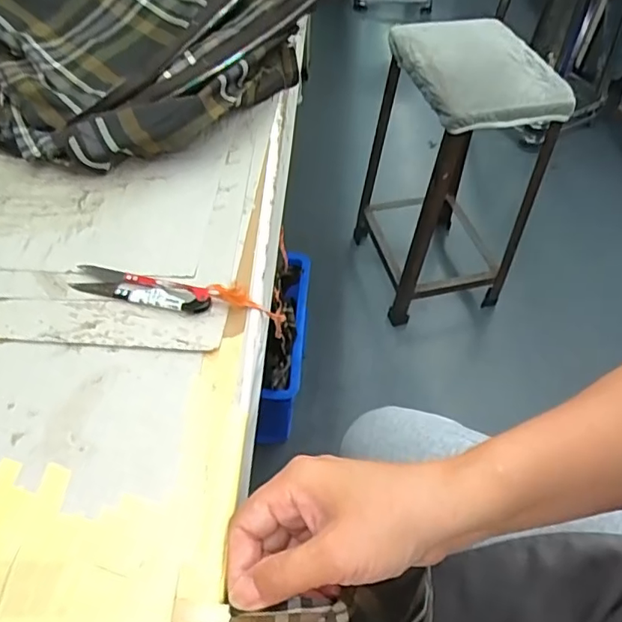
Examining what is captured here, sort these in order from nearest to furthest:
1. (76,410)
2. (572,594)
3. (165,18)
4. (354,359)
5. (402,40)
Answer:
1. (76,410)
2. (572,594)
3. (165,18)
4. (402,40)
5. (354,359)

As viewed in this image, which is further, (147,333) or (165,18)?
(165,18)

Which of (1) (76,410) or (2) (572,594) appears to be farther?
(2) (572,594)

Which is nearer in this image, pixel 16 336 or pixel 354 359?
pixel 16 336

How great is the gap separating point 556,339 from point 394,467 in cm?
125.6

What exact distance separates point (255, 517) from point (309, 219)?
1.292m

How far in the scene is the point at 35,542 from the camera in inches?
11.09

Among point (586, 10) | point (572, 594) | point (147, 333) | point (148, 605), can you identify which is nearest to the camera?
point (148, 605)

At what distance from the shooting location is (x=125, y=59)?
0.514m

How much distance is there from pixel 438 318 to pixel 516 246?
0.250 metres

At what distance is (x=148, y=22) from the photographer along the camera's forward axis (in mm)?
531

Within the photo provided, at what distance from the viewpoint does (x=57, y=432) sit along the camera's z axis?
323 mm

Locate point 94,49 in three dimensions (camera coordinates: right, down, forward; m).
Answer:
(-0.203, -0.245, 0.520)

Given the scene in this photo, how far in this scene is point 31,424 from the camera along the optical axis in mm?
328

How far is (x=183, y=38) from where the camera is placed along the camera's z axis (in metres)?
0.511

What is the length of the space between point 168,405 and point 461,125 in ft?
2.516

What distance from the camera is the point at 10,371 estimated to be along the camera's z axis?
1.160ft

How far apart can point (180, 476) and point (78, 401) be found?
0.085 m

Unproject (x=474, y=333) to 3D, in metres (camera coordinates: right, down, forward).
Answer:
(0.402, 0.056, 1.359)

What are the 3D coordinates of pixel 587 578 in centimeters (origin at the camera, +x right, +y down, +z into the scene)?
(21.1, 20.4, 42.2)

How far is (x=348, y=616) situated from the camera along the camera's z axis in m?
0.263

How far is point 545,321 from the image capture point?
4.513 feet

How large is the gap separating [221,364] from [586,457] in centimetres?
21.5
